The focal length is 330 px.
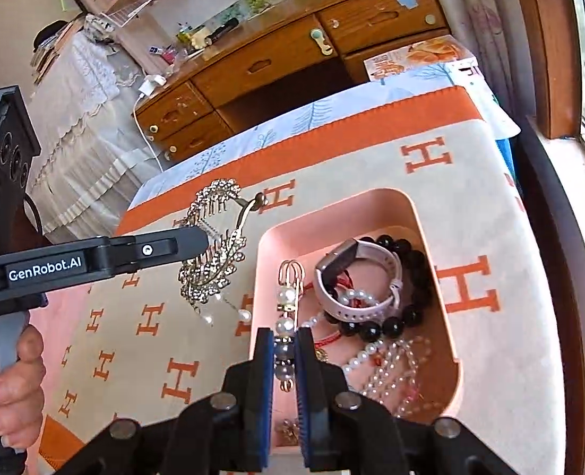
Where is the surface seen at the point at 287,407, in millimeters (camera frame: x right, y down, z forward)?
(-3, 123, 213)

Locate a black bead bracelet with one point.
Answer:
(409, 311)

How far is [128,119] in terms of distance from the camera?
1.248 meters

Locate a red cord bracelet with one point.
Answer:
[329, 338]

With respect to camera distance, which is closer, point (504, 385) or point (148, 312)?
point (504, 385)

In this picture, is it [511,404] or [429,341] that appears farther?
[429,341]

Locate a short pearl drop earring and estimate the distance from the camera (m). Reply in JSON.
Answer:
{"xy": [285, 306], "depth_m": 0.133}

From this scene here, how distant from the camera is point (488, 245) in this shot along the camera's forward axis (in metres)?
0.210

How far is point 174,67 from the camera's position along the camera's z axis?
1.239 meters

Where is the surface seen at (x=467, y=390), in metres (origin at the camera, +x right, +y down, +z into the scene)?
(0.108, 0.092, 0.162)

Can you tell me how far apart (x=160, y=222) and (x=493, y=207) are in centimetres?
47.7

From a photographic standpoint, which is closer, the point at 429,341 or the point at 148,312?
the point at 429,341

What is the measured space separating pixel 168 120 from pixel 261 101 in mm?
382

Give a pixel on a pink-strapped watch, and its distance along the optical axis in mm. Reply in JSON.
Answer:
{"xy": [356, 279], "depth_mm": 253}

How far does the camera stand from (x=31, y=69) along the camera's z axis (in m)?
1.188

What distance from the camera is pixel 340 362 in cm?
21.6

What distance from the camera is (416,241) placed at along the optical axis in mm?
232

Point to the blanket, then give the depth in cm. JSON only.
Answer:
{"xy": [154, 327], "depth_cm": 35.6}

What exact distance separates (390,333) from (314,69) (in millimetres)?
943

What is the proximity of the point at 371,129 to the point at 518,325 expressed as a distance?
0.275 meters

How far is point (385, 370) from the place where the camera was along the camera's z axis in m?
0.195

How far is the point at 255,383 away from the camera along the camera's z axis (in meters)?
0.087
